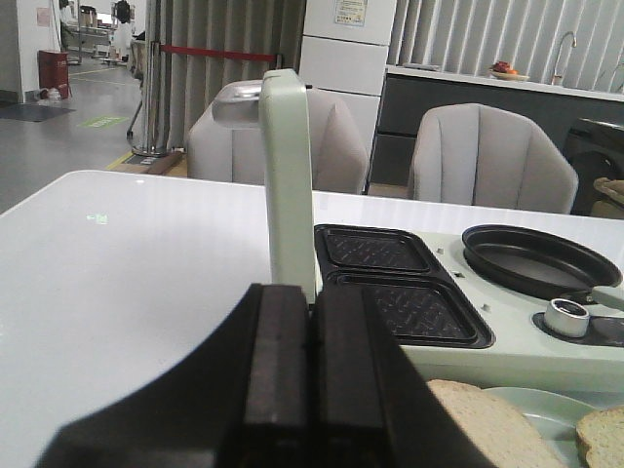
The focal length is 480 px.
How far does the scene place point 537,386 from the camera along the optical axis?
1.298ft

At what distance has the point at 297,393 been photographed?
0.255 ft

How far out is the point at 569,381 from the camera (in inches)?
15.61

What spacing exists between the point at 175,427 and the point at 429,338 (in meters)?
0.346

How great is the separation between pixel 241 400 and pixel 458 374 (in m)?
0.348

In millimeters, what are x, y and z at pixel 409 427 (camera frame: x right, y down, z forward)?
(14, 31, 70)

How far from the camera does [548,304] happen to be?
0.428 meters

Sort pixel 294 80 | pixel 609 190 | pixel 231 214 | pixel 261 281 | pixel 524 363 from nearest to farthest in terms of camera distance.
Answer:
pixel 294 80 → pixel 524 363 → pixel 261 281 → pixel 231 214 → pixel 609 190

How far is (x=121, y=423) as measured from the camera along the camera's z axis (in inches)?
2.53

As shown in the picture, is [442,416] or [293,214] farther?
[293,214]

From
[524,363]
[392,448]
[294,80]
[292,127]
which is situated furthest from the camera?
[524,363]

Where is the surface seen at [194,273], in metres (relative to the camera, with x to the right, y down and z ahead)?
(-0.139, 0.072, 0.561)

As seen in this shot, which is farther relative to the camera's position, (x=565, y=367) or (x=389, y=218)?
(x=389, y=218)

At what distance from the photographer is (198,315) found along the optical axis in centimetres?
48.2

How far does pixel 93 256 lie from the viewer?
1.877ft

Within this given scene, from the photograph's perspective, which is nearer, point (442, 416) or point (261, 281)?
point (442, 416)

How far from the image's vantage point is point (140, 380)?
1.265 feet

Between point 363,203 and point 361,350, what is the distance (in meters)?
0.814

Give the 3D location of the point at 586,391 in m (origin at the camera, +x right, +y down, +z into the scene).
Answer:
(0.242, 0.159, 0.427)

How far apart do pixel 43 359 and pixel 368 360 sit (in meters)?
0.396

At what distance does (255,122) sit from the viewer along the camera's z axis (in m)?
0.351

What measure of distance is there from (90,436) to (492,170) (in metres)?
1.460

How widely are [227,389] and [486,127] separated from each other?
146.5cm
